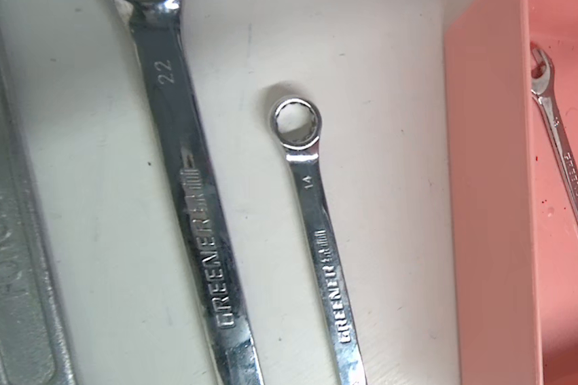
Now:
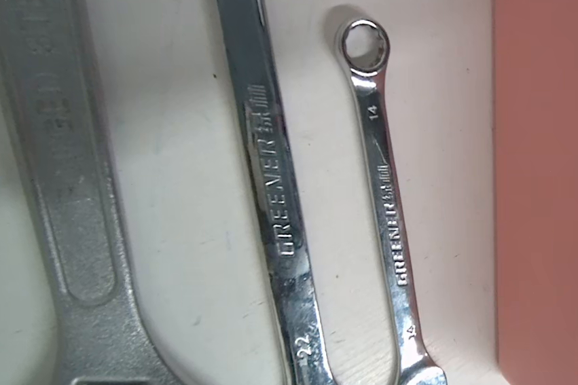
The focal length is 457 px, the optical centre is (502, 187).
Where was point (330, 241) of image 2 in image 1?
[271, 307]
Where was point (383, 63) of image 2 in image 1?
[316, 135]
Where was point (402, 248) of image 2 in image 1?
[344, 307]
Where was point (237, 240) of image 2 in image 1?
[177, 315]
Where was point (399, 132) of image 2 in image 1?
[335, 197]
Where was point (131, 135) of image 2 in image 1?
[68, 228]
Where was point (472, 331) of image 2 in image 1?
[421, 379]
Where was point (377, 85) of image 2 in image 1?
[311, 156]
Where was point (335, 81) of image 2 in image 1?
[269, 156]
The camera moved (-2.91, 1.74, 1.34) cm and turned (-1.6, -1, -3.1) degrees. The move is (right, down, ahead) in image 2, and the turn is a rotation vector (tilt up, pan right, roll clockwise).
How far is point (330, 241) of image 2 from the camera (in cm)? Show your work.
Same point in image 1: (271, 307)
Lens distortion: small, but non-square pixels can throw off triangulation
Depth ≈ 19.4 cm
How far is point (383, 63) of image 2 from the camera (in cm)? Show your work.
Same point in image 1: (316, 135)
Lens distortion: small, but non-square pixels can throw off triangulation
Depth ≈ 19.8 cm
